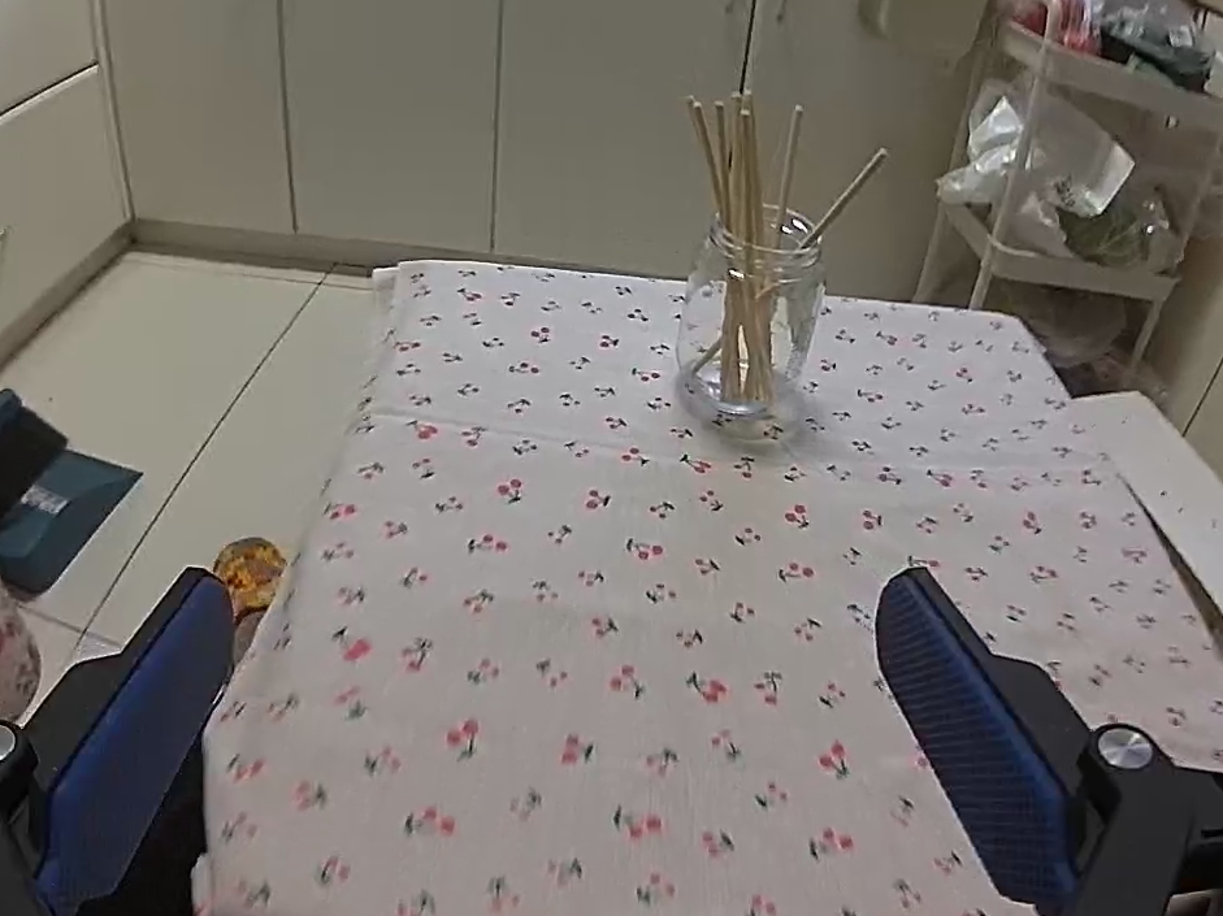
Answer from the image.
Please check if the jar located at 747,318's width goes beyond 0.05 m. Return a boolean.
true
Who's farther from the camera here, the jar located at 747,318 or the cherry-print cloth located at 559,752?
the jar
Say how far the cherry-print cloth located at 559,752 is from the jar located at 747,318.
27 cm
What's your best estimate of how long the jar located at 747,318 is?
14 cm
